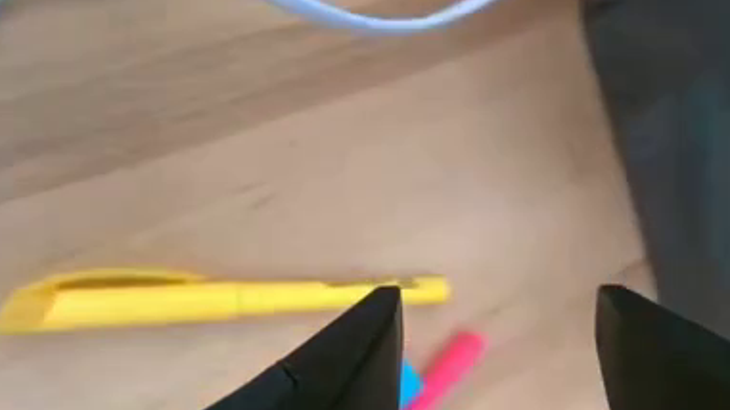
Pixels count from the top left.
Query: I want the depth gap: how far behind the spot at pixel column 221, row 171 is the spot at pixel column 470, row 376?
Options: 2.1 cm | 3.7 cm
Result: 3.7 cm
Query: I want the depth gap: how far behind the spot at pixel column 633, row 309 is the spot at pixel column 85, row 179?
Options: 18.0 cm | 10.1 cm
Result: 10.1 cm
Query: I want the depth gap: how far behind the spot at pixel column 221, row 232 is the spot at pixel column 547, row 179?
Options: 1.0 cm | 4.7 cm | 10.0 cm | 2.2 cm
Result: 4.7 cm
Query: Give the depth of the spot at pixel column 338, row 167 relative to the camera.
Options: 7.5 cm | 4.4 cm | 21.7 cm | 12.8 cm
Result: 21.7 cm
Query: What's the distance between the spot at pixel column 633, row 309 and the spot at pixel column 85, row 179?
Options: 15.8 cm | 32.6 cm | 67.3 cm
Result: 15.8 cm
